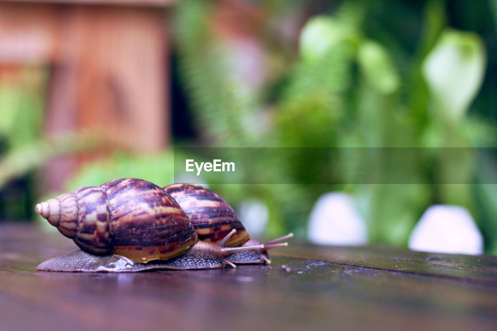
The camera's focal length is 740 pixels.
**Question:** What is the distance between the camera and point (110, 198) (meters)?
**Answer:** 0.331 m

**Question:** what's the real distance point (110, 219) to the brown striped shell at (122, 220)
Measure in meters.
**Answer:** 0.006 m

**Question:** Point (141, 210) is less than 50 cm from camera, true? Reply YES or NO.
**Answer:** YES

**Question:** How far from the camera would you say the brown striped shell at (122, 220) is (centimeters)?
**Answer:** 32.7 cm

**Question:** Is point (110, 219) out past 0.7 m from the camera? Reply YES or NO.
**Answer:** NO

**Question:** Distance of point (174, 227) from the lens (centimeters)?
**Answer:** 33.0 cm

